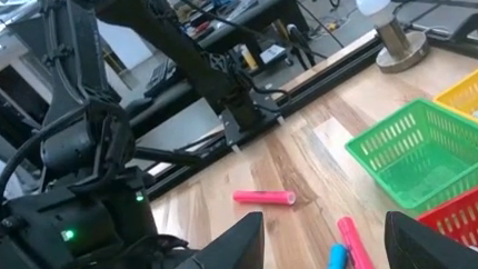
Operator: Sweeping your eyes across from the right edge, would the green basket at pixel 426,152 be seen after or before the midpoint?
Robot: before
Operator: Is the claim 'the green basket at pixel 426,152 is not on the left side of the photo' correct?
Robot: yes
